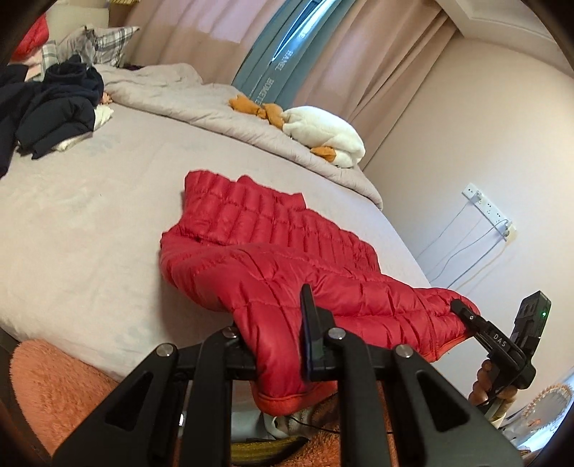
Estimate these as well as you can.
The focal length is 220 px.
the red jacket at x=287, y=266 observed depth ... 0.123 m.
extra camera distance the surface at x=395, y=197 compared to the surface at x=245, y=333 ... 1.346 m.
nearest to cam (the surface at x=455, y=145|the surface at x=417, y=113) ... The surface at x=455, y=145.
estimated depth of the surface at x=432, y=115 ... 1.194 m.
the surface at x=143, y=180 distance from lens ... 0.381 m.
